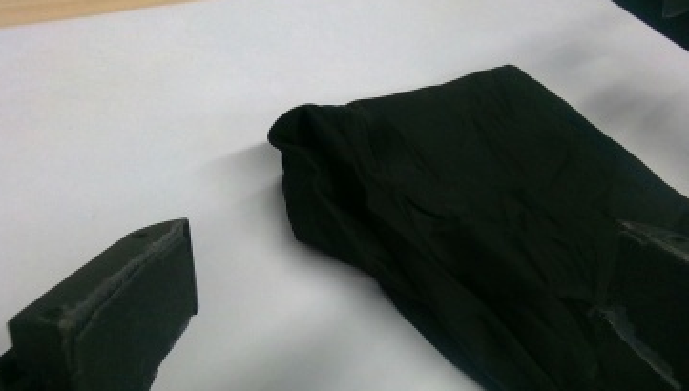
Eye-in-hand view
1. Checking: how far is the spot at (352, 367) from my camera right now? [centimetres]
16.0 centimetres
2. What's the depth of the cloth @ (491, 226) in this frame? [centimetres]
21.1 centimetres
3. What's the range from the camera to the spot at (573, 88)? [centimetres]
33.6 centimetres
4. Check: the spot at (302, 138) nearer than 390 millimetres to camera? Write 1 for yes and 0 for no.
1
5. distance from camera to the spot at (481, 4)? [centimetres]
39.1 centimetres
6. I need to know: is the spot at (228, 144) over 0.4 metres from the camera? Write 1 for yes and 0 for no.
0
